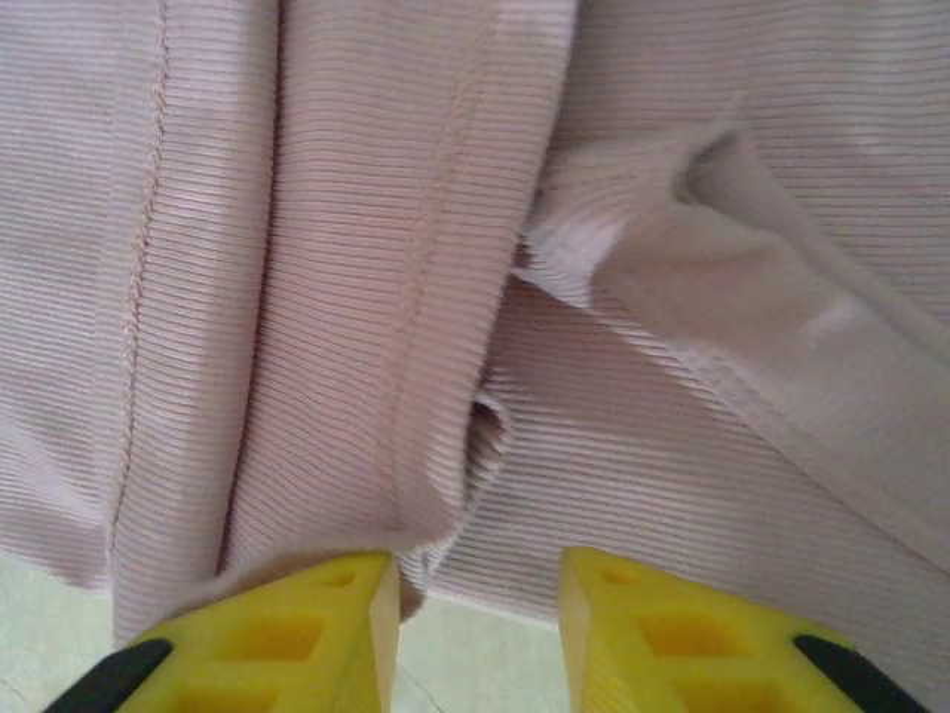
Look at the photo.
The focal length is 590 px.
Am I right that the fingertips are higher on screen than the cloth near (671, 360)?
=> No
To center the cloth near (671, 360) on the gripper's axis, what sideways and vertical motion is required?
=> 34 millimeters to the right; 27 millimeters up
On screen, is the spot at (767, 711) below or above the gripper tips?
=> Below
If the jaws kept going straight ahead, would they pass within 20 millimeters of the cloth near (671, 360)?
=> No
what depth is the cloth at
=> 103 millimeters
